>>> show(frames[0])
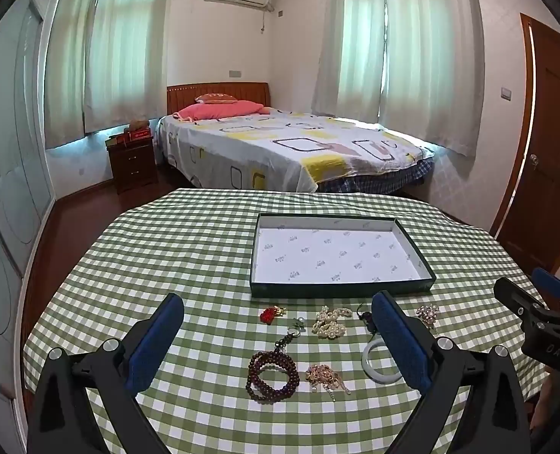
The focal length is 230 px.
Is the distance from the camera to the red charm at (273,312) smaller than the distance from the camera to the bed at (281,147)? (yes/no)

yes

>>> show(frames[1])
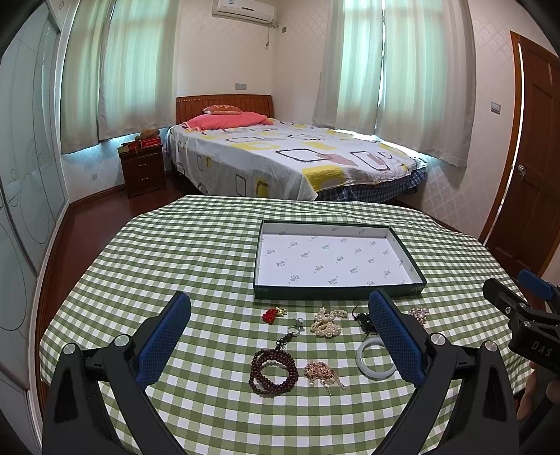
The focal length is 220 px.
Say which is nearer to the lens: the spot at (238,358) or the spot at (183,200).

It's the spot at (238,358).

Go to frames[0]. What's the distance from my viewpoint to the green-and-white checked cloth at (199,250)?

Somewhere near 44.6 cm.

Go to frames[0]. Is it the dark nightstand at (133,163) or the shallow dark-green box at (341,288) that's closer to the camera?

That would be the shallow dark-green box.

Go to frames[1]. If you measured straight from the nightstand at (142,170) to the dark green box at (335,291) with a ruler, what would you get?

They're about 215.9 cm apart.

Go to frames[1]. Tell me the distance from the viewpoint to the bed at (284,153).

About 98.0 cm.

